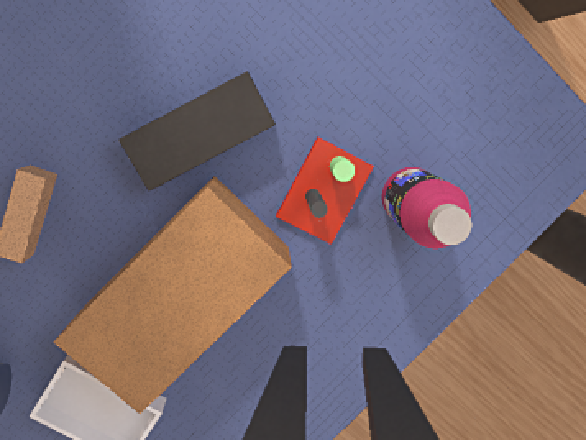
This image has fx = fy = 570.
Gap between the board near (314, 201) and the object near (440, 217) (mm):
20
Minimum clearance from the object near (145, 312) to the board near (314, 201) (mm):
14
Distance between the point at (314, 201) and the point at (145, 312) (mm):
176
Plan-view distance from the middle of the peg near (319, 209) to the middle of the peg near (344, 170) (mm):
38
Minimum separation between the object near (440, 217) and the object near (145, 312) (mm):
102
